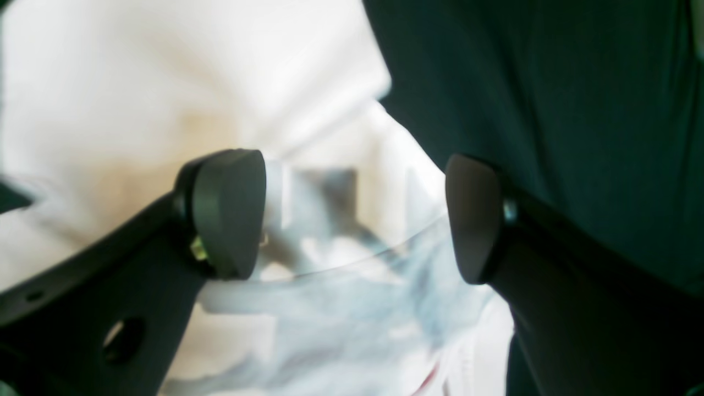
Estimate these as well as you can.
Taking depth into account, what's the distance between point (226, 65) and point (295, 157)? In inches, please.
Answer: 2.3 in
So how far away from us is point (268, 258) in this picture? In inches, please.
Answer: 6.8 in
What's the distance between point (304, 311) and point (44, 155)? In inches, please.
Answer: 6.2 in
